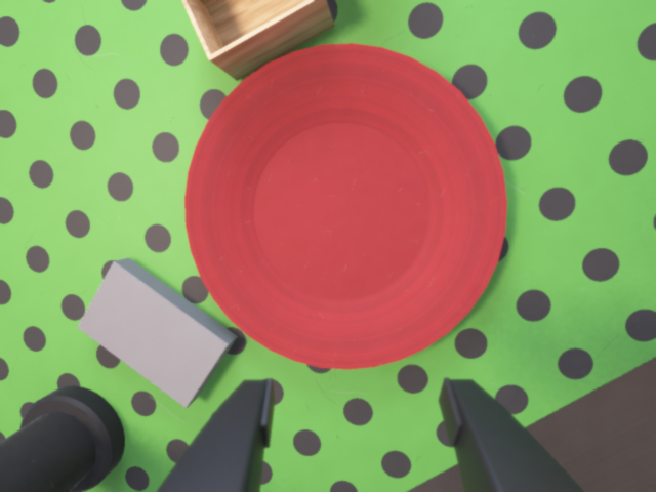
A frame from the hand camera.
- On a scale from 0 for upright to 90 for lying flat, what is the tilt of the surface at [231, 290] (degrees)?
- approx. 71 degrees
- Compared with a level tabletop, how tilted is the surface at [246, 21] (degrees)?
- approx. 0 degrees
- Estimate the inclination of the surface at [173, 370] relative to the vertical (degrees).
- approx. 90 degrees
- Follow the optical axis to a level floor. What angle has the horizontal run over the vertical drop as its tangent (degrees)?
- approx. 11 degrees
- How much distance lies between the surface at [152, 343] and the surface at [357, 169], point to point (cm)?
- approx. 21.0 centimeters
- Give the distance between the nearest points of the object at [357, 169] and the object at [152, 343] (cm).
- approx. 1.6 centimeters
